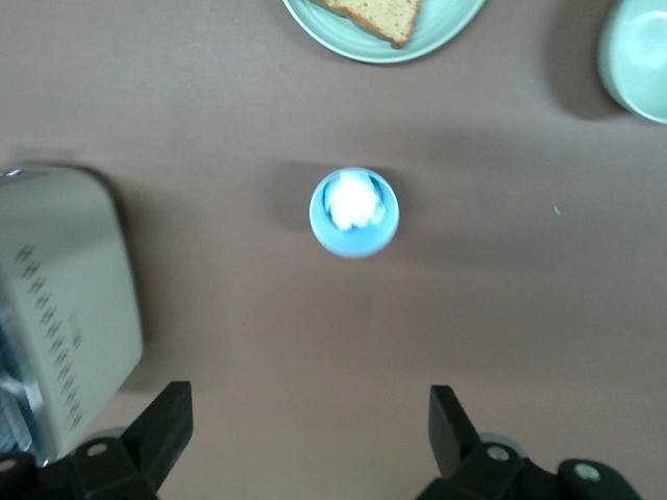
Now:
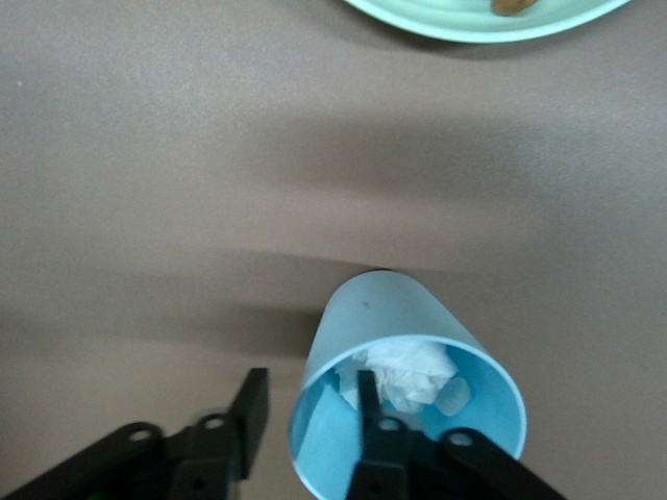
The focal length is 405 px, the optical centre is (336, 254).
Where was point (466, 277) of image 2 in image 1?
[391, 172]
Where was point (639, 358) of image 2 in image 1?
[482, 215]
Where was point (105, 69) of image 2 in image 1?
[226, 76]
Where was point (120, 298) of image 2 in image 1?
[226, 185]
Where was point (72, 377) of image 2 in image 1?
[200, 228]
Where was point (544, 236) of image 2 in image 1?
[427, 150]
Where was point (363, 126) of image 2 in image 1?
[339, 99]
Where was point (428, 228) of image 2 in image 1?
[371, 147]
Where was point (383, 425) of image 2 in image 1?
on the gripper
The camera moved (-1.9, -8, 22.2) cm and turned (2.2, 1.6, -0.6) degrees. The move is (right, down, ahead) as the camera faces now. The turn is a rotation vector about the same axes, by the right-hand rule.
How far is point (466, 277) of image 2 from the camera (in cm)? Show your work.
Same point in image 1: (391, 172)
Lens distortion: small
With the camera's turn undone = (391, 172) rotated by (-2.2, -1.6, 0.6) degrees = (380, 189)
Parallax in y = 189 - 277 = -88 px
Pixels from centre = 189 - 254 = -65 px
Depth = (focal length * move down - pixels from centre * move ahead) / parallax = (405 * (-8) - (-65) * 22.2) / (-88) = (-3240 - (-1443)) / (-88) = -1797 / (-88) = 20.4 cm
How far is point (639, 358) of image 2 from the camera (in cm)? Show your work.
Same point in image 1: (482, 215)
Lens distortion: small
With the camera's turn undone = (482, 215) rotated by (-2.2, -1.6, 0.6) degrees = (469, 232)
Parallax in x = 469 - 639 = -170 px
Pixels from centre = 469 - 336 = 133 px
Depth = (focal length * move right - pixels from centre * move ahead) / parallax = (405 * (-1.9) - 133 * 22.2) / (-170) = (-769.5 - 2952.6) / (-170) = -3722.1 / (-170) = 21.9 cm
